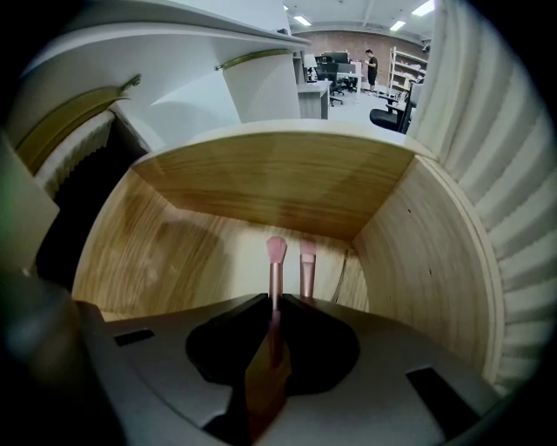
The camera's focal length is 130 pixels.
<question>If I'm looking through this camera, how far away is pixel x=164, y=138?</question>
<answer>39.2 centimeters</answer>
